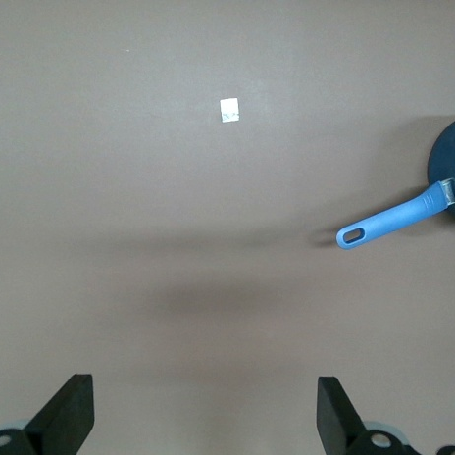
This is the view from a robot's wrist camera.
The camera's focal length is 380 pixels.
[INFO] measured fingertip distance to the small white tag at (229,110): 446 millimetres.
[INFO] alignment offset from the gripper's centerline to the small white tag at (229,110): Right by 7 millimetres and up by 211 millimetres.
